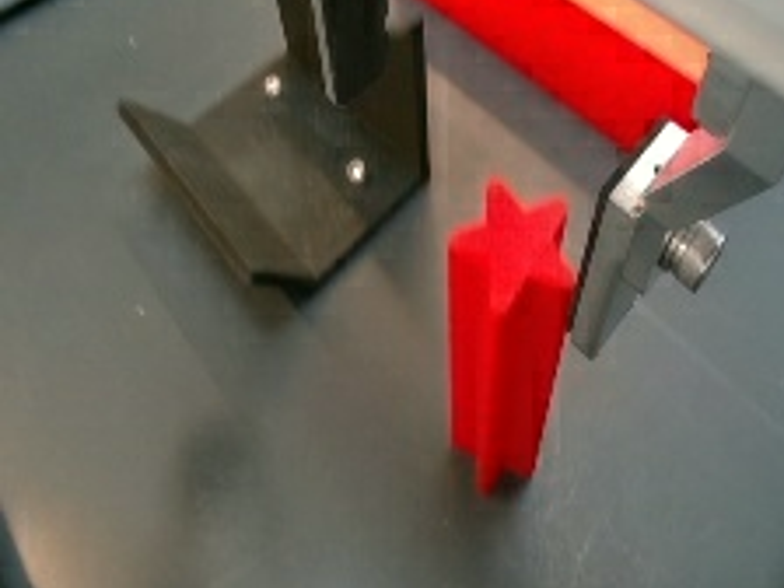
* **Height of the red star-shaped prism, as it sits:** 101 millimetres.
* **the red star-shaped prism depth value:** 141 millimetres.
